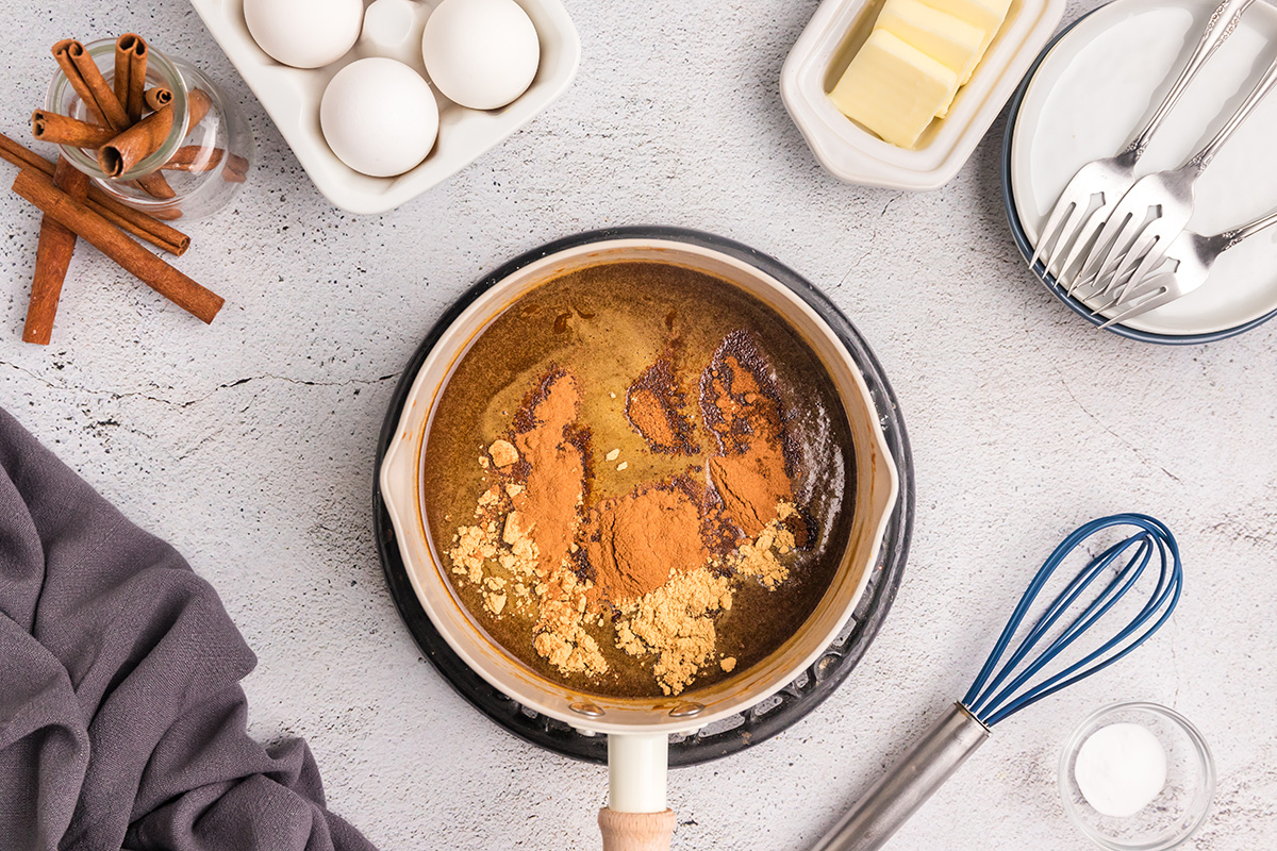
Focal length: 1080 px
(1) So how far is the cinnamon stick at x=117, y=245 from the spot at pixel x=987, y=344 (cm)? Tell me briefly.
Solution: About 34.1 centimeters.
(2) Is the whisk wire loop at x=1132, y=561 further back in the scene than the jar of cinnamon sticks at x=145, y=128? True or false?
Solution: true
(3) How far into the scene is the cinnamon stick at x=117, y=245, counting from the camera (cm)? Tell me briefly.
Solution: Roughly 41.0 centimeters from the viewpoint.
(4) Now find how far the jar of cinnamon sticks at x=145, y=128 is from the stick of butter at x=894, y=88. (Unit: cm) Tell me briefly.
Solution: Roughly 26.7 centimeters in a straight line.
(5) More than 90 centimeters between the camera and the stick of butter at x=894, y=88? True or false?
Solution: false
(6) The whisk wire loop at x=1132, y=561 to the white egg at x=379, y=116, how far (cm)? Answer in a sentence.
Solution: The distance is about 33.9 centimeters.
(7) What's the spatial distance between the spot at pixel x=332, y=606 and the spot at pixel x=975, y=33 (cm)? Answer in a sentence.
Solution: I get 33.0 centimeters.
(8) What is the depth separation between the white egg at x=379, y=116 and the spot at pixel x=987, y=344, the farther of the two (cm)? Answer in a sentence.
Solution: That's about 6.5 centimeters.
